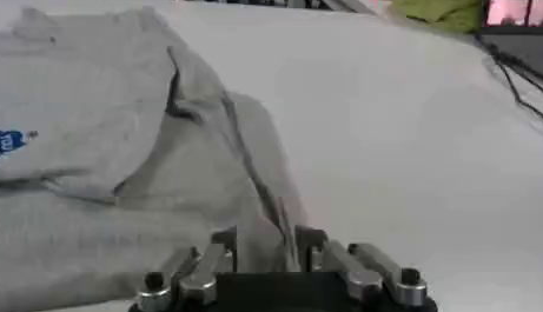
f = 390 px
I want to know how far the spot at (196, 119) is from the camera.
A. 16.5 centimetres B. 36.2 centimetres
B

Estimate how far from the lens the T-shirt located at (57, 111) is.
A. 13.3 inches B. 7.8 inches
A

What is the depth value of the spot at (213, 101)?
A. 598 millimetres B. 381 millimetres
B

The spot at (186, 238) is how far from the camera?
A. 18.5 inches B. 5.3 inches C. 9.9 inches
C

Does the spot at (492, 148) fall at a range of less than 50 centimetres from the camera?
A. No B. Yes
B

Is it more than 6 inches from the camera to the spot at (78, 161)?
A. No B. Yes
B

